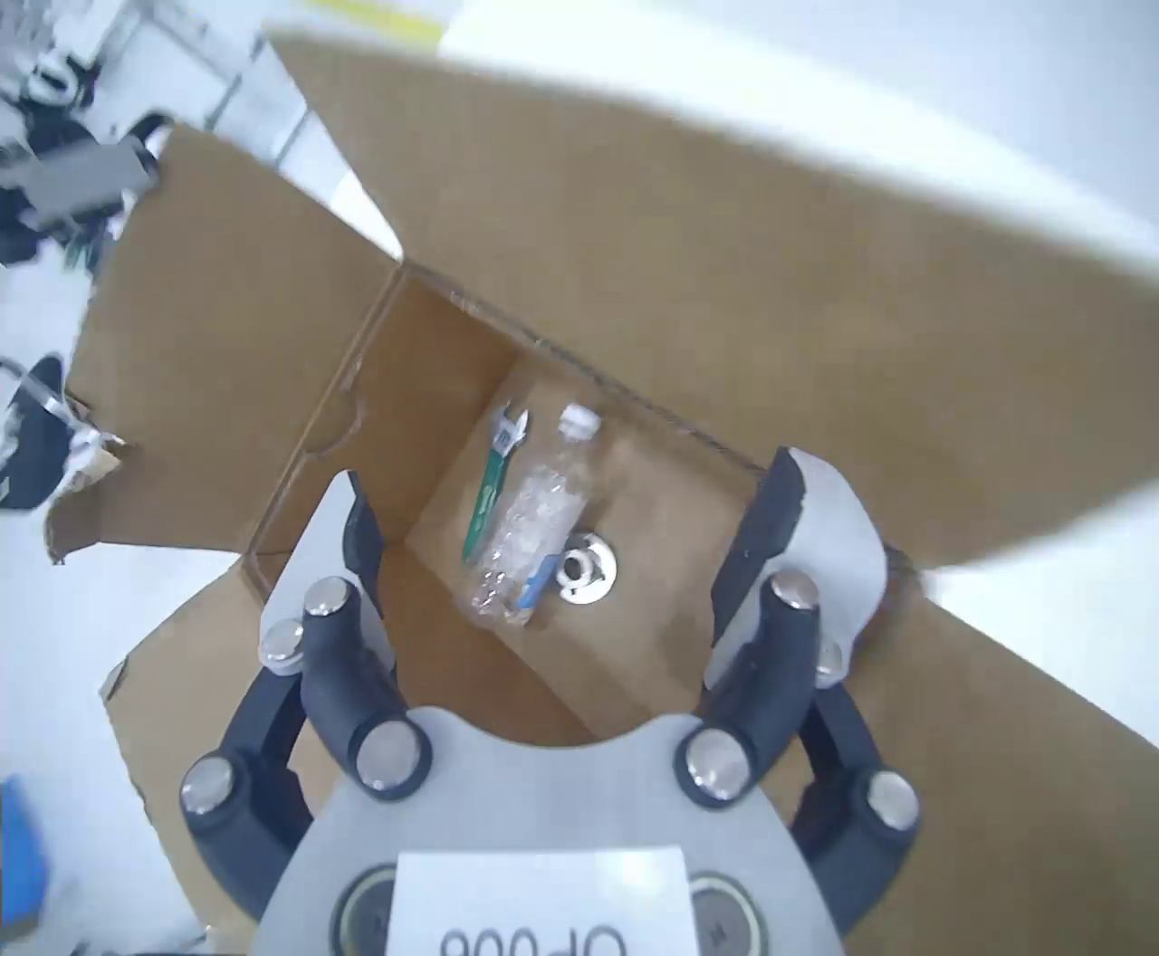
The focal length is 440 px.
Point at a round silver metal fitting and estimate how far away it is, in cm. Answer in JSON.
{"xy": [584, 566], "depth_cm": 34.2}
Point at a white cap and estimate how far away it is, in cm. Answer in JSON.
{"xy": [579, 422], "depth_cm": 33.7}
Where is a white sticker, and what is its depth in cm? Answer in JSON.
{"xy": [539, 897], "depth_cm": 4.5}
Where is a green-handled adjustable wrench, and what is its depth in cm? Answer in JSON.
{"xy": [493, 481], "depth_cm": 39.3}
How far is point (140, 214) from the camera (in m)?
0.176
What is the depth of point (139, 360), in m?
0.204
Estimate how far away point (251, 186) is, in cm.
19.6
